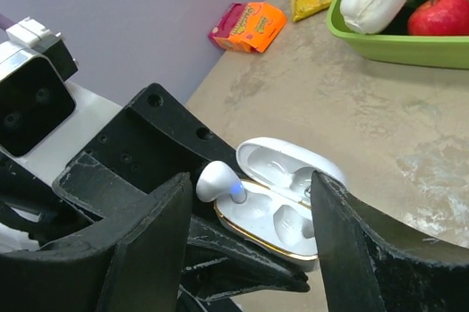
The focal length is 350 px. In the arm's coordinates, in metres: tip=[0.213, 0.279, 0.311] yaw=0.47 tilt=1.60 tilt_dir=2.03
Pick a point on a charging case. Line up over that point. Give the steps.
Charging case: at (273, 217)
Where the gripper would land: (260, 189)
Error right in the picture ~ 0.003 m
Error up in the picture ~ -0.012 m
Picture right, in the arm's axes = (cos(yaw), sin(yaw)) = (cos(0.47), sin(0.47)) = (0.892, 0.453)
Picture up, in the arm's axes = (-sin(yaw), cos(yaw)) = (-0.453, 0.892)
Move = error right * picture right + error up * picture up = 0.003 * (0.892, 0.453) + (-0.012) * (-0.453, 0.892) = (0.008, -0.009) m
New position = tip + move = (0.213, 0.279) + (0.008, -0.009) = (0.221, 0.270) m
Length of the move = sqrt(0.008**2 + (-0.009)**2) = 0.012 m
Lined up before moving (within 0.02 m)? 0.012 < 0.02, so yes
